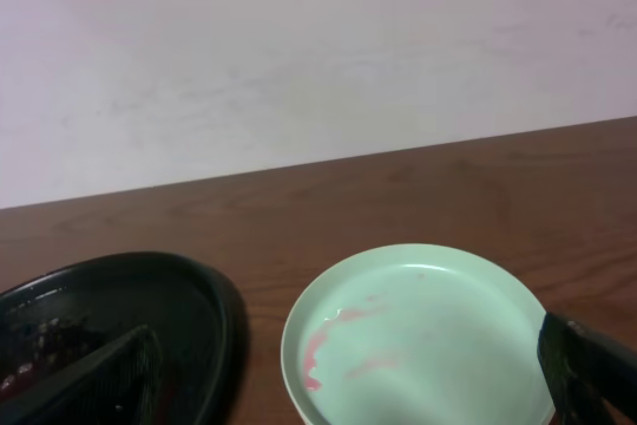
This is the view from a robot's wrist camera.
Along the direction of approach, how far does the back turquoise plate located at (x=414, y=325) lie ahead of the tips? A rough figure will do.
Approximately 16 centimeters

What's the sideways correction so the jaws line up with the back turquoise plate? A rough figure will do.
6 centimeters to the right

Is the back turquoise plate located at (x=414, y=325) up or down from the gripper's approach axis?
Down

